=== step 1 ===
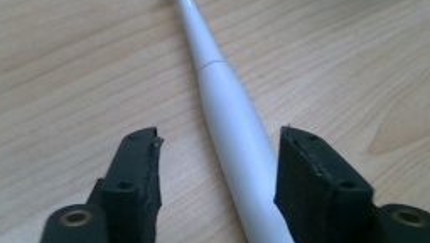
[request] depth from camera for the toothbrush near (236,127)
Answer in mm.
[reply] around 167 millimetres
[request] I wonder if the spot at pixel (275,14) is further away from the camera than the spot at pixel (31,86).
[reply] yes
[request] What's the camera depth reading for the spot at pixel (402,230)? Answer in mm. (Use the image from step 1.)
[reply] around 67 millimetres
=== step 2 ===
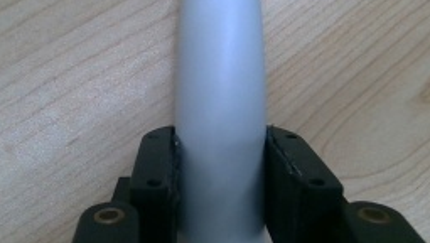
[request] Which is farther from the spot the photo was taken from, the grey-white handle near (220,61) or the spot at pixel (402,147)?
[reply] the spot at pixel (402,147)
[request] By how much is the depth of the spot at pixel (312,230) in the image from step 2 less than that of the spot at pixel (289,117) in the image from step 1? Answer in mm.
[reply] 122 millimetres
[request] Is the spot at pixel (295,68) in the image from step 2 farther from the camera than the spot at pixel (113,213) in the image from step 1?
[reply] yes
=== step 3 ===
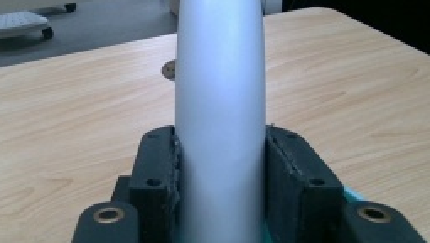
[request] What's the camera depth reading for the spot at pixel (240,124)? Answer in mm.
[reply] around 86 millimetres
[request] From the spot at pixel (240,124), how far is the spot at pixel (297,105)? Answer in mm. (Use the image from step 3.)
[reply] around 243 millimetres
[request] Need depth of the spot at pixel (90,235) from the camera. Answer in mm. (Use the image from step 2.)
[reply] around 61 millimetres
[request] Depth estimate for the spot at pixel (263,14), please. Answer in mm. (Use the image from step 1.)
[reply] around 222 millimetres
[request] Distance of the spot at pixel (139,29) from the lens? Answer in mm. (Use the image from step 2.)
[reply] around 110 millimetres
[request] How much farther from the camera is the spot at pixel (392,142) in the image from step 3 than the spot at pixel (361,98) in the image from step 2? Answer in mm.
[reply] 164 millimetres
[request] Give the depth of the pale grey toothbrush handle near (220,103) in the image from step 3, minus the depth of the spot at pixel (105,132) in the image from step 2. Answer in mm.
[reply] -21 millimetres
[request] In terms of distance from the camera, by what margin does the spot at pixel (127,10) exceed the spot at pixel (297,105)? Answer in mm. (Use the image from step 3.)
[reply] around 1626 millimetres
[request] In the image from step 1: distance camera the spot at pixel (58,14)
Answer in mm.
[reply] around 194 millimetres
